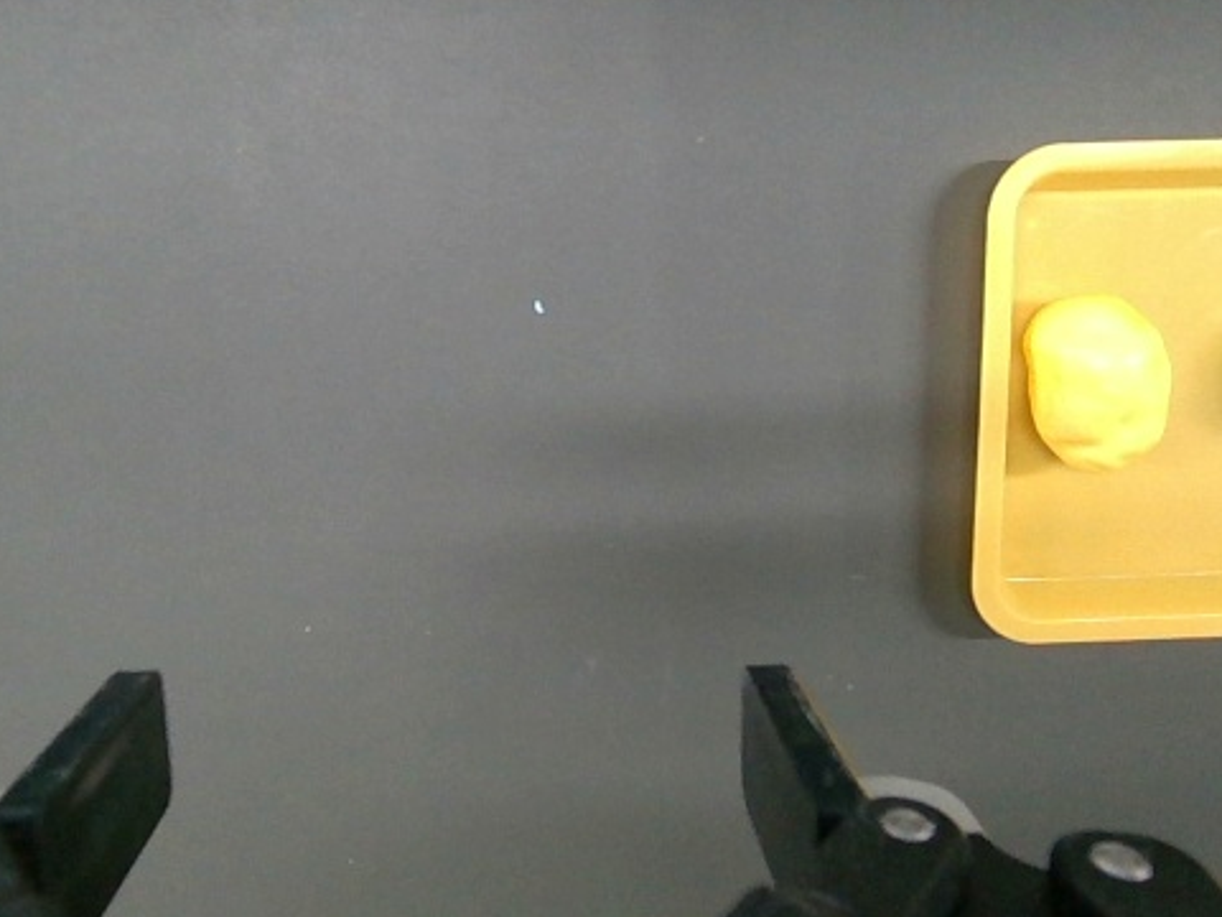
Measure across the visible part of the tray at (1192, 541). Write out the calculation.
Real size ≈ 26.5 cm
Edge pixels: (1149, 143), (1149, 638)
Size in the image = 638 − 143 = 495 px
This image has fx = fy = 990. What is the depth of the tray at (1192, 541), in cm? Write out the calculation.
Distance from the camera = focal length × real size / size in the image = 990 × 26.5 / 495 = 53.0 cm
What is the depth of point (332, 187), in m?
0.515
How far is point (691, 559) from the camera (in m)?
0.548
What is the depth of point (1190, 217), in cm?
52.0
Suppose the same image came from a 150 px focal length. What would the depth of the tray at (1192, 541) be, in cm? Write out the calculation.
Distance from the camera = focal length × real size / size in the image = 150 × 26.5 / 495 = 8.0 cm
